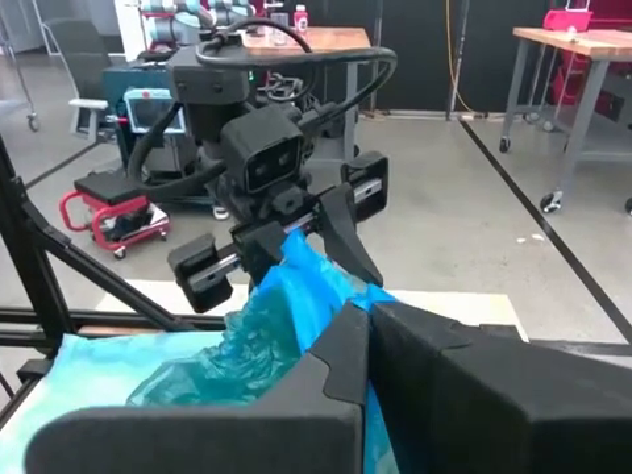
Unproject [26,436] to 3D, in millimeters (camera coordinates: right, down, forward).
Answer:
(-381, 263, 560)

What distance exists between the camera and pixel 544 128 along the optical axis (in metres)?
4.194

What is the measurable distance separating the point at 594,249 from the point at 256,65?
2.642 metres

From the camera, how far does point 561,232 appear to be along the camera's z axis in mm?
2533

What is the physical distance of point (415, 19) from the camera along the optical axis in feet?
13.392

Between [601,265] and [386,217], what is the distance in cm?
120.6

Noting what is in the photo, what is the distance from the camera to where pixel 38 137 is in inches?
155.32

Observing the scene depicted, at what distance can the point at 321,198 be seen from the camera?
0.310 meters

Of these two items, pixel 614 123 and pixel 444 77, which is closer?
pixel 614 123

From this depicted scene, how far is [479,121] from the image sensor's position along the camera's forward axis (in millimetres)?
4485

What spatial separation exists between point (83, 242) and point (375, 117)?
10.663ft

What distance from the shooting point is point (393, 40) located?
13.784 feet

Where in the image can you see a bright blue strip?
(302, 292)

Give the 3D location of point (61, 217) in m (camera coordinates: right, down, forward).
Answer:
(-1.474, -0.110, 2.470)

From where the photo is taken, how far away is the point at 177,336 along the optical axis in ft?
2.113

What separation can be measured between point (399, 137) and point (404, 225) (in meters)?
1.689

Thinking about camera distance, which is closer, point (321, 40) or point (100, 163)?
point (321, 40)

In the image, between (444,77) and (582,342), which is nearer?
(582,342)
